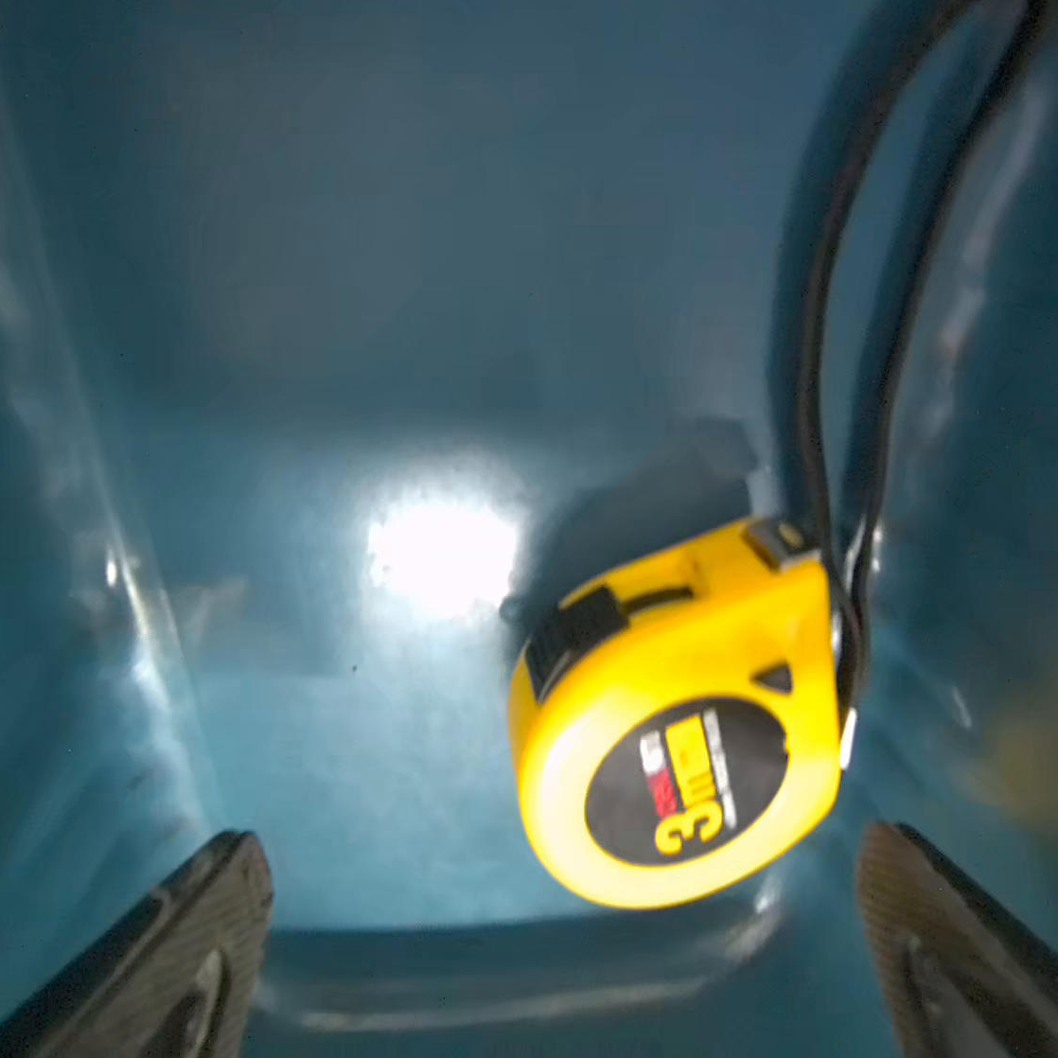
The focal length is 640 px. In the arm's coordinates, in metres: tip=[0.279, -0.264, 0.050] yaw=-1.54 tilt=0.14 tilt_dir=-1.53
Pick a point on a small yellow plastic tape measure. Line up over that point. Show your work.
Small yellow plastic tape measure: pixel (677, 738)
Where the gripper would land: (528, 811)
Error right in the picture ≈ 0.023 m
Error up in the picture ≈ 0.012 m
Picture right, in the arm's axes = (cos(yaw), sin(yaw)) = (cos(-1.54), sin(-1.54)) = (0.031, -1.000)
Picture up, in the arm's axes = (-sin(yaw), cos(yaw)) = (1.000, 0.031)
Move = error right · picture right + error up · picture up = 0.023 · (0.031, -1.000) + 0.012 · (1.000, 0.031) = (0.013, -0.023) m
Goal = tip + move = (0.279, -0.264) + (0.013, -0.023) = (0.292, -0.287) m
Distance to move = √(0.013² + (-0.023)²) = 0.026 m
Lined up before moving (within 0.02 m)? 0.026 ≥ 0.02, so no
